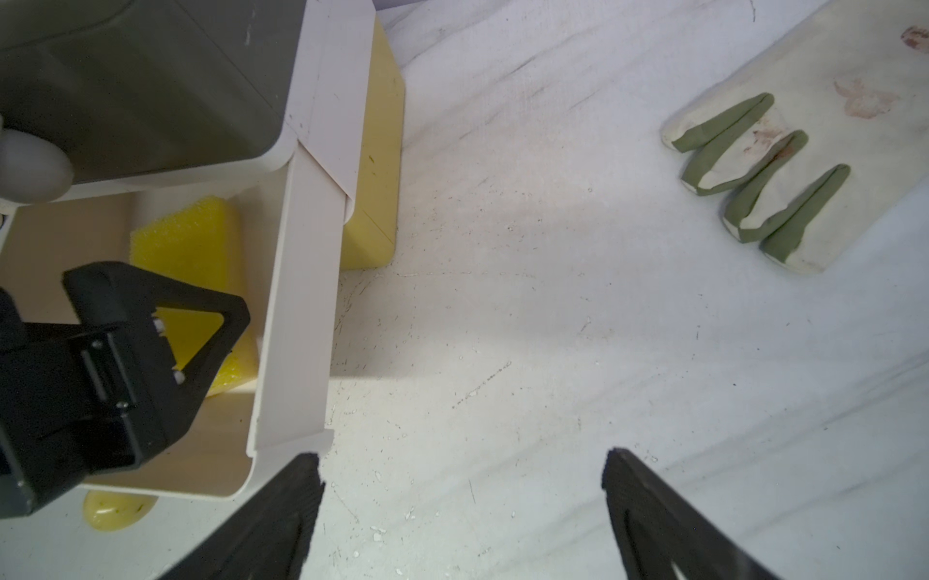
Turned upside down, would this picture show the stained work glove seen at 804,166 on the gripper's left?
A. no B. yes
B. yes
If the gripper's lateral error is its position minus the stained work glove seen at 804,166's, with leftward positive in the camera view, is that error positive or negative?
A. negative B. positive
B. positive
